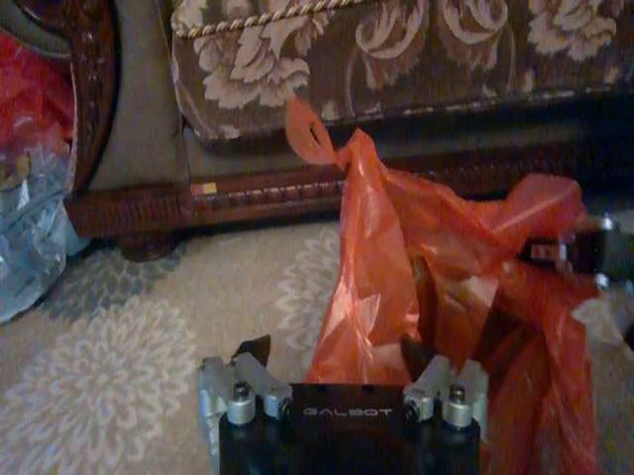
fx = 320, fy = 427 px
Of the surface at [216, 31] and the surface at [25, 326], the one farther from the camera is the surface at [25, 326].
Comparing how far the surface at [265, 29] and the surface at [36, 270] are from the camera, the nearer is the surface at [265, 29].
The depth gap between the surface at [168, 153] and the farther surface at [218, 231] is 0.201 meters.
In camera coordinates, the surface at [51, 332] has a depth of 0.662 meters.
